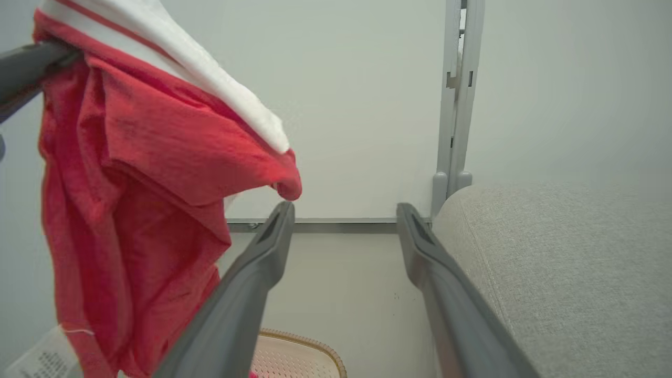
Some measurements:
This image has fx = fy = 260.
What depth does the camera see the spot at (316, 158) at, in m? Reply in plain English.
The spot at (316, 158) has a depth from the camera of 0.781 m.
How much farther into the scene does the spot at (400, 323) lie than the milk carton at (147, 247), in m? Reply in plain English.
I don't see a milk carton.
